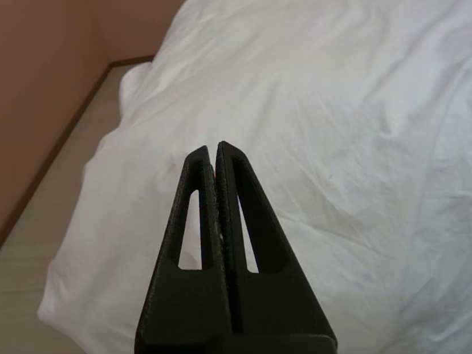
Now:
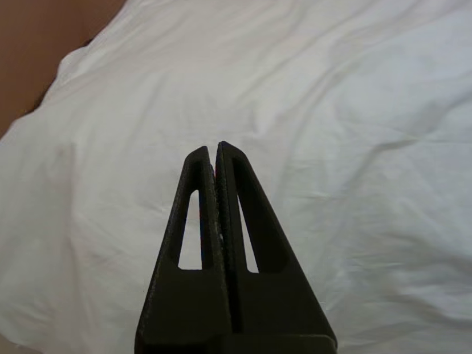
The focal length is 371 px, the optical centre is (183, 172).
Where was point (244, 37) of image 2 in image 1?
[337, 43]
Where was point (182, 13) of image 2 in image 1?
[253, 25]
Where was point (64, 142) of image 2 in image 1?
[175, 154]
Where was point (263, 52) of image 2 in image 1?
[368, 55]
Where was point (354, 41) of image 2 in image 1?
[463, 39]
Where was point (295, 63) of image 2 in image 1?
[410, 63]
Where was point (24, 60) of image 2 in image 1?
[54, 85]
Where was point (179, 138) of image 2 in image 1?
[303, 144]
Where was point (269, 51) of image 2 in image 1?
[374, 53]
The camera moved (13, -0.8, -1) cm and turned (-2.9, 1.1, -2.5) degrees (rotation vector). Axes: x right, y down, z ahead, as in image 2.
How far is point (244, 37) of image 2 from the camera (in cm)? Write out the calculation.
In image 1: (337, 43)
Lens distortion: small
Without the rotation = (337, 43) rotated by (2.9, -1.1, 2.5) degrees = (337, 30)
Disparity in x = 337 − 244 = 93 px
Pixels from centre = 337 − 183 = 154 px
Depth = (focal length × move right − pixels from centre × move ahead) / disparity = (371 × 13 − 154 × (-1)) / 93 = (4823 − (-154)) / 93 = 4977 / 93 = 53.5 cm
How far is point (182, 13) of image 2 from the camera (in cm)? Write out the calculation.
In image 1: (253, 25)
Lens distortion: small
Without the rotation = (253, 25) rotated by (2.9, -1.1, 2.5) degrees = (254, 7)
Disparity in x = 254 − 182 = 72 px
Pixels from centre = 254 − 183 = 71 px
Depth = (focal length × move right − pixels from centre × move ahead) / disparity = (371 × 13 − 71 × (-1)) / 72 = (4823 − (-71)) / 72 = 4894 / 72 = 68.0 cm
